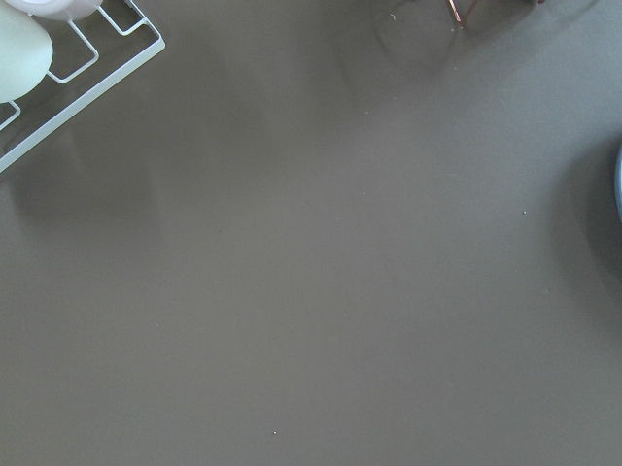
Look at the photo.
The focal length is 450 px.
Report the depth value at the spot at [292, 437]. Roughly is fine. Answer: 39 centimeters
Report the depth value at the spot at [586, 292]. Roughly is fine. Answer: 41 centimeters
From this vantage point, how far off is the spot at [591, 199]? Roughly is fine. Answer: 43 centimeters
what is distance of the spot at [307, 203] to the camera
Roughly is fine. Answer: 42 centimeters
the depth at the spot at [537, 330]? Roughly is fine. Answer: 41 centimeters
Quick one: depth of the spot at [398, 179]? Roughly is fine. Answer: 42 centimeters
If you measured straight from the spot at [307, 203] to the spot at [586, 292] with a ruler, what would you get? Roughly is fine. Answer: 27 centimeters
